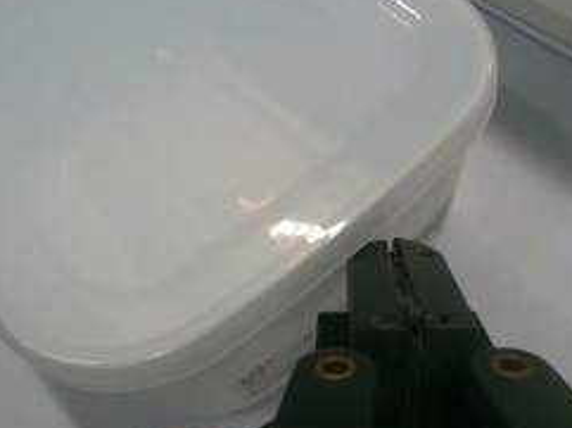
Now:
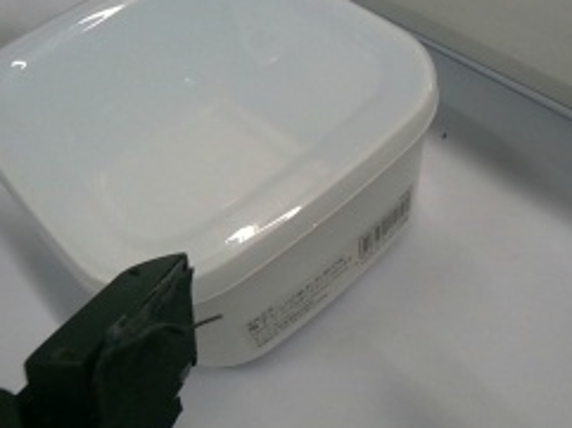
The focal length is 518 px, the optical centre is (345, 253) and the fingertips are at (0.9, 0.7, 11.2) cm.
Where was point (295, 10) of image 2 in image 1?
out of view
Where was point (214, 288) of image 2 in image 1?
[212, 353]
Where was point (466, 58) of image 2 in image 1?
[508, 14]
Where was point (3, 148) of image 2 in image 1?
out of view
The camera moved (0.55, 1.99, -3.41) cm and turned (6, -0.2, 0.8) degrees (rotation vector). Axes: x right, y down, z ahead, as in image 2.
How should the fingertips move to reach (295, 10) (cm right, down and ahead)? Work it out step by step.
In image 1: out of view, so can't triangulate
Estimated depth ≈ 16.4 cm
Right of the camera = (x - centre x) · depth / focal length = (295 - 345) · 16.4 / 518 = -1.6 cm
Down from the camera = (y - centre y) · depth / focal length = (10 - 253) · 16.4 / 518 = -7.7 cm
Offset = (right, down, depth) - fingertips = (-1.6, -7.7, 16.4) - (0.9, 0.7, 11.2) = (-2.5, -8.4, 5.2) cm
Between the fingers? no
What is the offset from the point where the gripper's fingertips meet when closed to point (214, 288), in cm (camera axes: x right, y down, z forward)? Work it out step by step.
In image 1: (212, 353)
Lens distortion: small
Without the rotation = (212, 353) rotated by (-6, 0.2, -0.8) degrees = (212, 412)
Shift in y = 412 - 288 = 124 px
Pixels from centre = 412 - 253 = 159 px
Depth = (focal length · move down - pixels from centre · move ahead) / shift = (518 · 1.99 - 159 · (-3.41)) / 124 = (1030.82 - (-542.19)) / 124 = 1573.01 / 124 = 12.7 cm
Right of the camera = (x - centre x) · depth / focal length = (214 - 345) · 12.7 / 518 = -3.2 cm
Down from the camera = (y - centre y) · depth / focal length = (288 - 253) · 12.7 / 518 = 0.9 cm
Offset = (right, down, depth) - fingertips = (-3.2, 0.9, 12.7) - (0.9, 0.7, 11.2) = (-4.1, 0.2, 1.5) cm
Between the fingers? maybe
